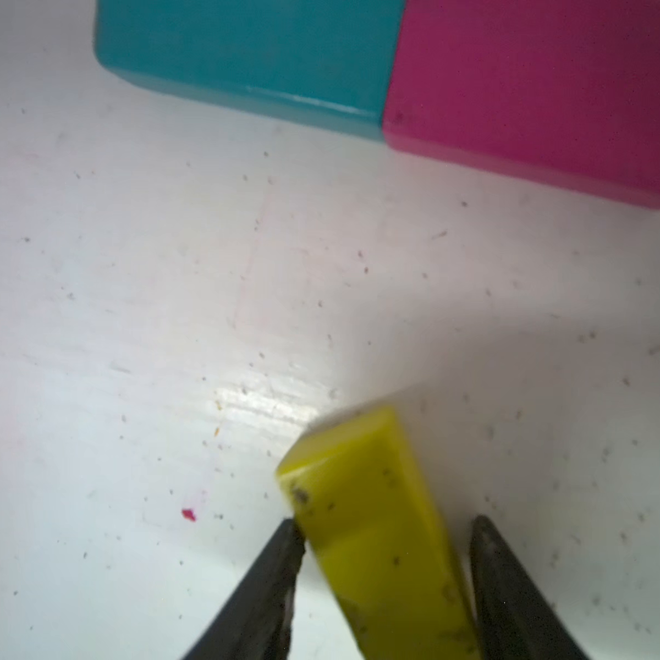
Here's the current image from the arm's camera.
Where is the lime-yellow block located at (363, 485) left-right relative to the gripper fingers, and how far, in centimetres? Use signs: + is right.
-0.3
Find the gripper-frame vertical offset from the pointing axis to the lime-yellow block located at (363, 485). (in centimetres) Count up as positive.
+2.4
